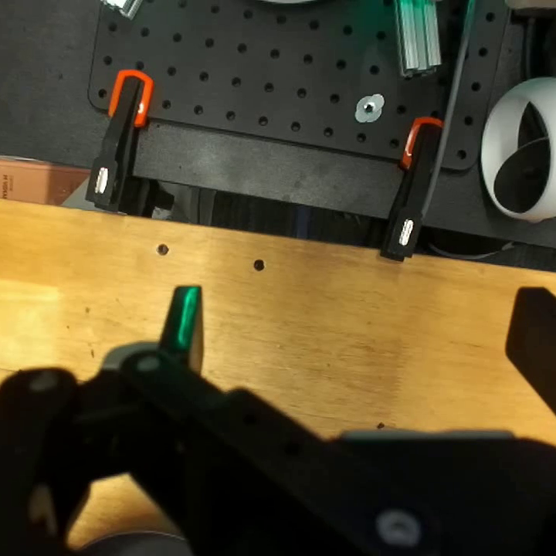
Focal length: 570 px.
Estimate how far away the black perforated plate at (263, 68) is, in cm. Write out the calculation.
Real size ≈ 28.6 cm
Edges: (90, 79), (450, 79)
Size in the image = 450 - 90 = 360 px
Distance = focal length × real size / size in the image = 570 × 28.6 / 360 = 45.3 cm
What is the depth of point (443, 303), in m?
0.463
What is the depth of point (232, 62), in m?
0.451
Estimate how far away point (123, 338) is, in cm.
48.8
